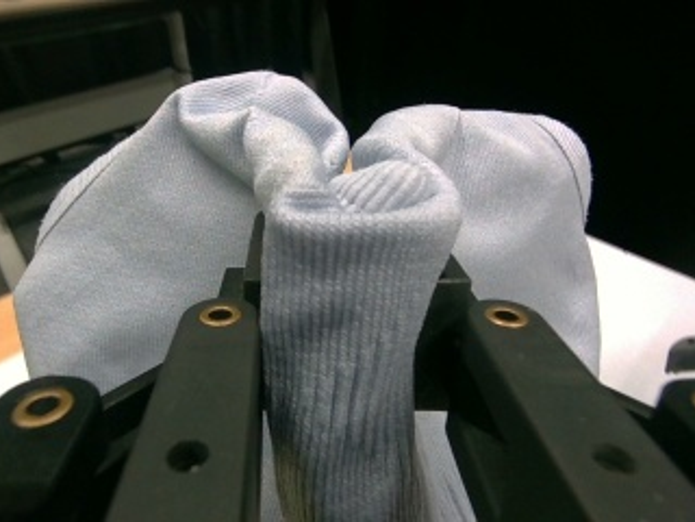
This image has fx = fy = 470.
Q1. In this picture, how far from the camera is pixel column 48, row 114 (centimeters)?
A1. 144.7

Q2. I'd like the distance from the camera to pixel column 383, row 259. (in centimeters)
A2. 7.0

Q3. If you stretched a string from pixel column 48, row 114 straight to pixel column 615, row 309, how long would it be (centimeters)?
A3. 166.6

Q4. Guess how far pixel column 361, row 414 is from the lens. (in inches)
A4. 3.0

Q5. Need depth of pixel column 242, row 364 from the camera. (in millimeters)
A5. 63

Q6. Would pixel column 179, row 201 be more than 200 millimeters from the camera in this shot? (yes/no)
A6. no

